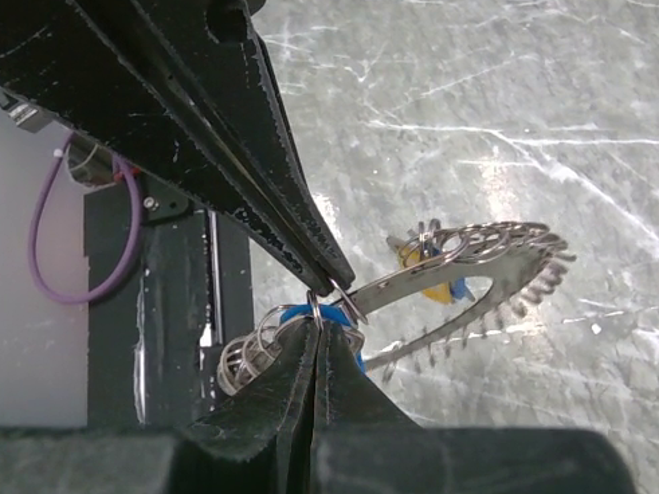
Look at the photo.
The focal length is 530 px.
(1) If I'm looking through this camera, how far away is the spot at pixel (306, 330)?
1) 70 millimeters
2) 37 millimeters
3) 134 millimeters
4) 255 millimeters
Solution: 3
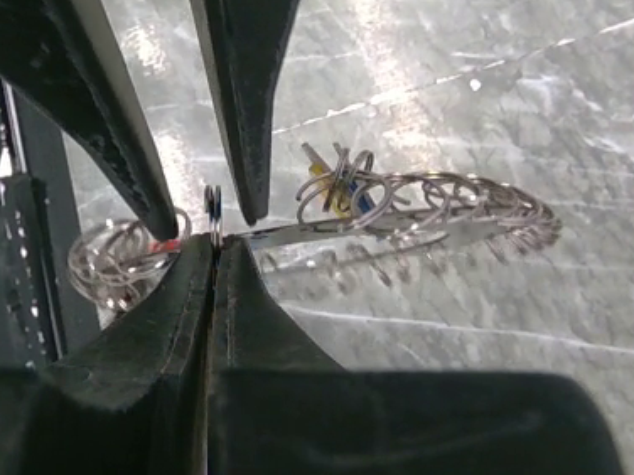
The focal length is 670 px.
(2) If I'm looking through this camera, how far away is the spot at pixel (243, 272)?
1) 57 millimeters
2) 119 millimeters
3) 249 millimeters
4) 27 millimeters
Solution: 2
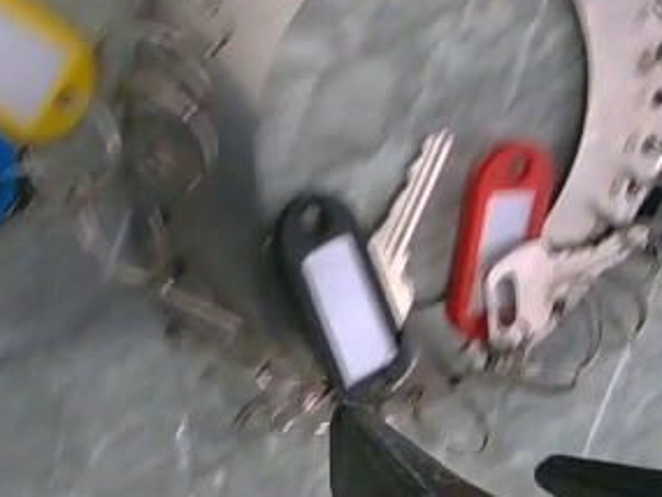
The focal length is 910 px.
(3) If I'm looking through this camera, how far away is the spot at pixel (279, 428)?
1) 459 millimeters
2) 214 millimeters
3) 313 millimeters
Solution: 2
